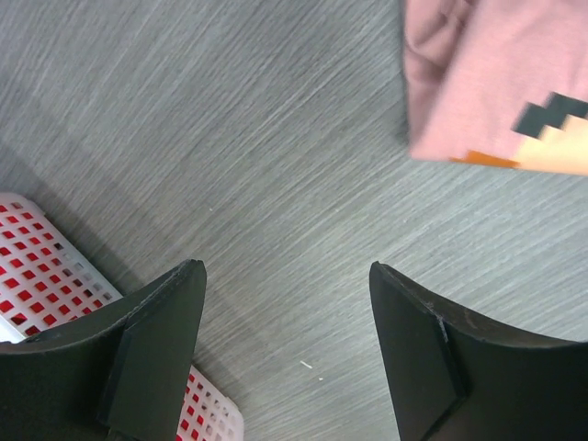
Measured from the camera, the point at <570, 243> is 217 mm away.
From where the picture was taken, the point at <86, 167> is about 268 mm away.
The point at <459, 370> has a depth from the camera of 71 mm.
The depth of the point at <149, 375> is 91 mm.
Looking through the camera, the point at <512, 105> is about 175 mm away.
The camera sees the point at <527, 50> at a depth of 165 mm.
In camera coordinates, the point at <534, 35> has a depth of 163 mm.
